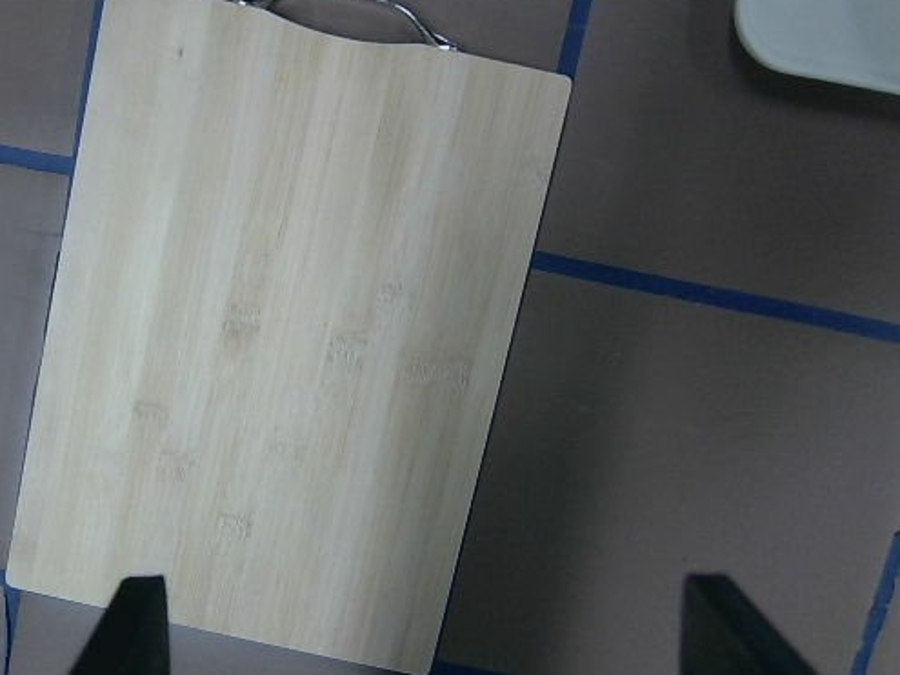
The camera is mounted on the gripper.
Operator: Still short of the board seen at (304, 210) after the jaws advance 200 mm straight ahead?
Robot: Yes.
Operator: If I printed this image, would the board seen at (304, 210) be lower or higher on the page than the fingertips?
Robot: Higher.
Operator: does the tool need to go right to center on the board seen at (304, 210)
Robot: No.
